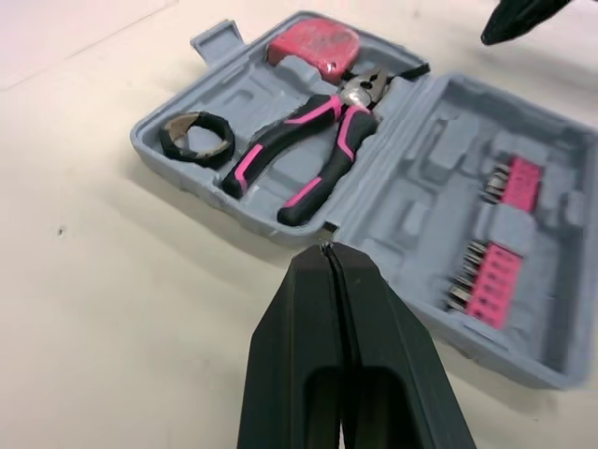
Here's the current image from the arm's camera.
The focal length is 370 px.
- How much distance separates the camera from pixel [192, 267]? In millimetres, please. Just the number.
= 178
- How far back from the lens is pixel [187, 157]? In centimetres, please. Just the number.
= 20.1
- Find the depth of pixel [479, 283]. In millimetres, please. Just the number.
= 175
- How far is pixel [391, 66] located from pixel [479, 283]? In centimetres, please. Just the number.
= 18.6
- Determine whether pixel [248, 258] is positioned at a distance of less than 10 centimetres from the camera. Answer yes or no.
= No.
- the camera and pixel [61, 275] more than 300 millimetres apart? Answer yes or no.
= No.
